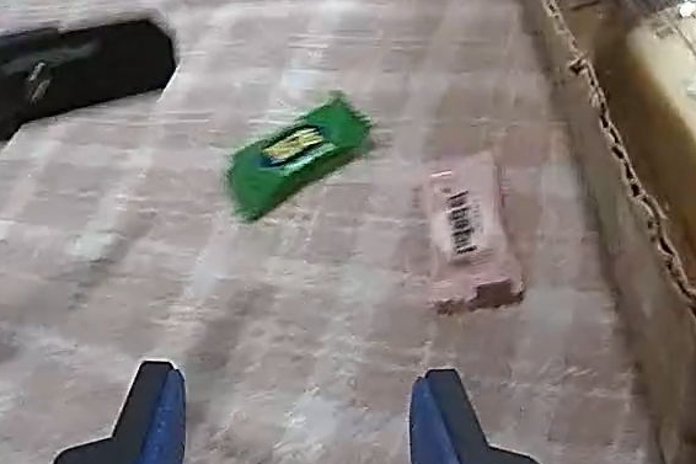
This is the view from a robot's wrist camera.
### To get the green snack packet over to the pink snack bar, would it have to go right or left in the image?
Right.

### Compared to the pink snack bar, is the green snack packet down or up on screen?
Up.

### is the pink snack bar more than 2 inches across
No.

